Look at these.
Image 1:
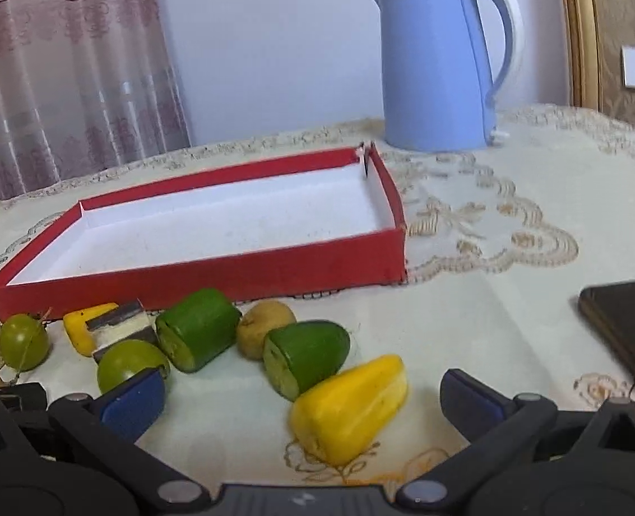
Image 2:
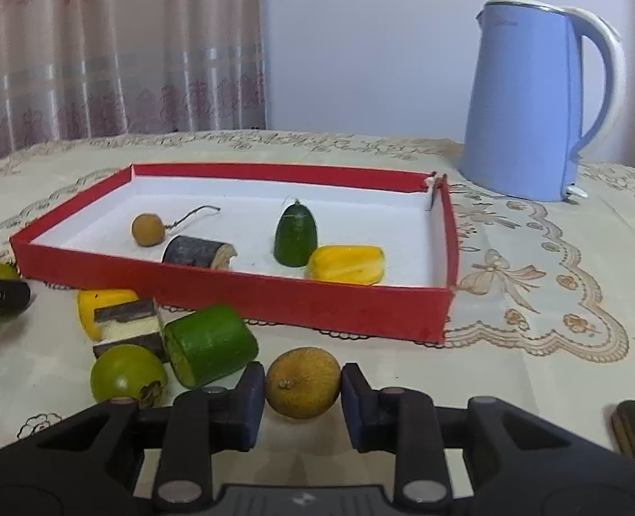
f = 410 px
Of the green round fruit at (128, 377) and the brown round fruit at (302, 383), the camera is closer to the brown round fruit.
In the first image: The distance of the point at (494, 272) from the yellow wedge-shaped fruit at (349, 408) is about 151 millimetres.
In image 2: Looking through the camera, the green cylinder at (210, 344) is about 181 millimetres away.
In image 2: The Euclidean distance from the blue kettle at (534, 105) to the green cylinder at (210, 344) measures 418 millimetres.
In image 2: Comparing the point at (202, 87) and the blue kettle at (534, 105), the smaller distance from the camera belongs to the blue kettle at (534, 105).
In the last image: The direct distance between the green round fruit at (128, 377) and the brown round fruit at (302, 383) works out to 78 millimetres.
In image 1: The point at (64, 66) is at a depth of 964 millimetres.
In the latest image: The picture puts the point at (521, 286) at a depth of 270 millimetres.
